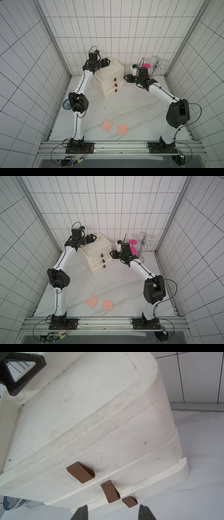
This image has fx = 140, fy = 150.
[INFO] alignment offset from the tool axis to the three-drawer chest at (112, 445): left 0.2 centimeters, then up 0.7 centimeters
